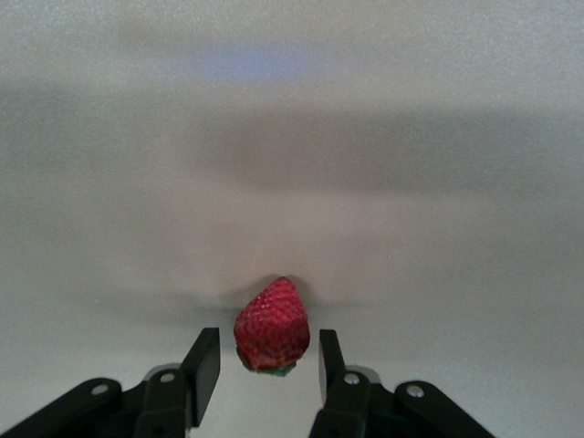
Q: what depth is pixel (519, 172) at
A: 140 mm
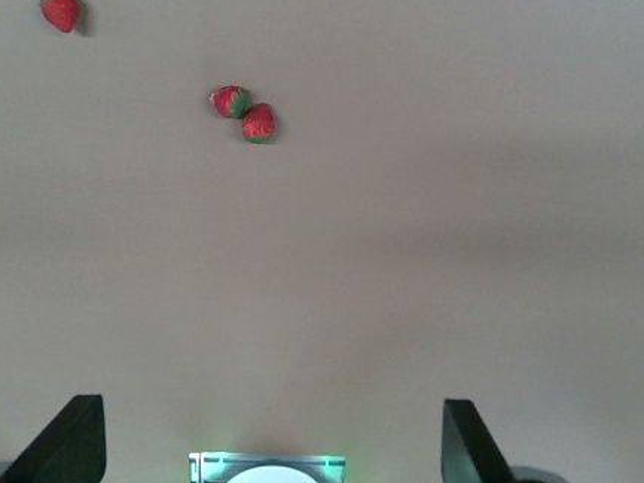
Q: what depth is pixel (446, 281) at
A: 653 mm
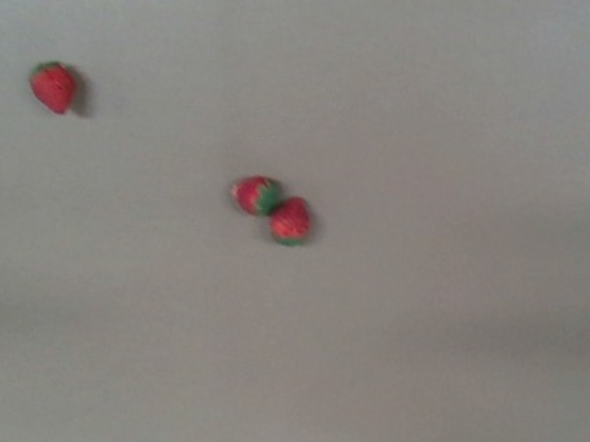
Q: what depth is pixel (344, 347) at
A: 597 mm
